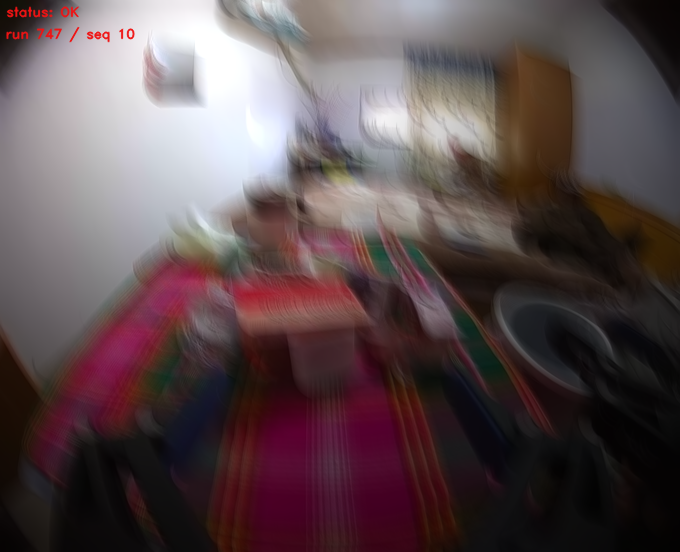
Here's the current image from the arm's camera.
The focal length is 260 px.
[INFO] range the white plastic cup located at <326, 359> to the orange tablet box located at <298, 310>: 5.2 cm.
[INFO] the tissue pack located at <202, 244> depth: 43.6 cm.
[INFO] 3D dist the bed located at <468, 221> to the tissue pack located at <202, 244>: 111.5 cm.
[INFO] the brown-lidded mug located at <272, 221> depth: 46.4 cm.
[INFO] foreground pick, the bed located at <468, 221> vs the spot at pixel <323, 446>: The spot at pixel <323, 446>.
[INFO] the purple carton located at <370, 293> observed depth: 28.0 cm.
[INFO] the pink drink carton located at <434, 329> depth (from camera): 23.3 cm.
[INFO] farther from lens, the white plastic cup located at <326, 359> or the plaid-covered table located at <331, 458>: The white plastic cup.
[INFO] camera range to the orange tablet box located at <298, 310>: 21.3 cm.
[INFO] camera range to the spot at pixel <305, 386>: 23.2 cm.
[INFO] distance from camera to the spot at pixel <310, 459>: 17.1 cm.
